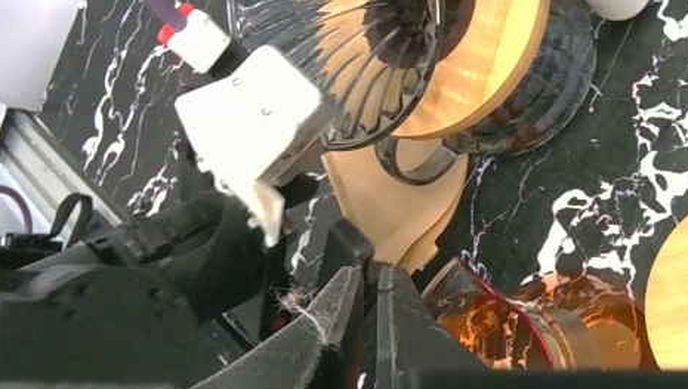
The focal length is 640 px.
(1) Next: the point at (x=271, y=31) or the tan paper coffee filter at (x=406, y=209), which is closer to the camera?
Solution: Going with the point at (x=271, y=31).
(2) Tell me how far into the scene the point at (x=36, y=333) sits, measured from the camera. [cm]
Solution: The camera is 19.2 cm from the point at (x=36, y=333).
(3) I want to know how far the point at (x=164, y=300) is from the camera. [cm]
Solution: 21.4 cm or so.
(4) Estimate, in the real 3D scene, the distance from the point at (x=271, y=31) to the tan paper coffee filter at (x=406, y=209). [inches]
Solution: It's about 6.5 in.
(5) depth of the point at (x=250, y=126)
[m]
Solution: 0.247 m, roughly.
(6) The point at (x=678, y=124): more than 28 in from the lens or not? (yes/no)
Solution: no
